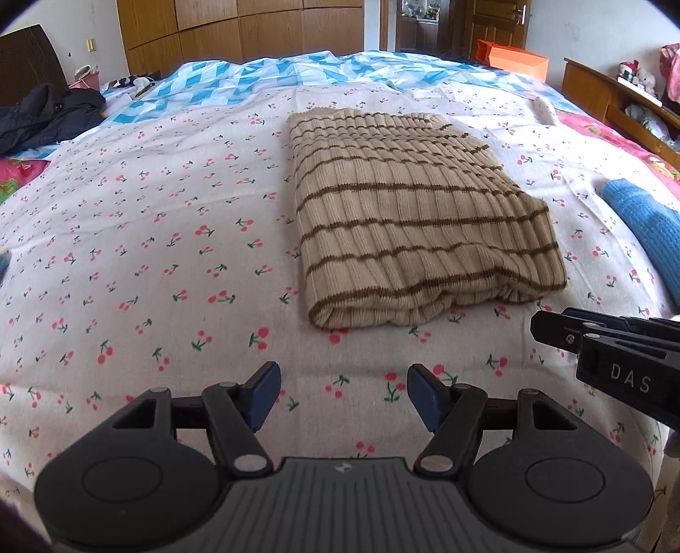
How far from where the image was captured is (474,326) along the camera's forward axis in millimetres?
182

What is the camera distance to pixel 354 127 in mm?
285

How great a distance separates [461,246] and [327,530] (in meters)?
0.17

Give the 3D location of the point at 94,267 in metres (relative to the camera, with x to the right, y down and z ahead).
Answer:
(-0.220, -0.025, 0.219)

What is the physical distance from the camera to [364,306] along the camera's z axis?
16.7 cm

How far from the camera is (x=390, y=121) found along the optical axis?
293mm

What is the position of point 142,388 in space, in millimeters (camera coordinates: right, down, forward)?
(-117, 55, 154)

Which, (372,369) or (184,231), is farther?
(184,231)

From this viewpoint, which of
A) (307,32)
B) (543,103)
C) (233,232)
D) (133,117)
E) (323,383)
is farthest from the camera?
(307,32)

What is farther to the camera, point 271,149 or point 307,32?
point 307,32

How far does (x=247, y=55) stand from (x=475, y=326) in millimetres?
2240

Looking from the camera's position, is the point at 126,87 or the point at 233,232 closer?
the point at 233,232

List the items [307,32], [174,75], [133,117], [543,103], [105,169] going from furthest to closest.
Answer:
1. [307,32]
2. [174,75]
3. [133,117]
4. [543,103]
5. [105,169]

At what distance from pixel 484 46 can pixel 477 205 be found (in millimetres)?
1164

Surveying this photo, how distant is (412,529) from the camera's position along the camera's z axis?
0.137 ft

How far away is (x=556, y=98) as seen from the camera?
0.61 metres

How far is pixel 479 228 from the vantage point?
0.643 ft

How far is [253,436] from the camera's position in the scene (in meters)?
0.07

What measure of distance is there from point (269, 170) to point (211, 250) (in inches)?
4.69

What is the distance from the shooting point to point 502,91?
1.709 feet

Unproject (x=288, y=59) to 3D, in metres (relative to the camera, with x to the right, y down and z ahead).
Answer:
(-0.173, -0.758, 0.803)

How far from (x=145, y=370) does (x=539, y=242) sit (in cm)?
26.6

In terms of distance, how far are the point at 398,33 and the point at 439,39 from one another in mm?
528
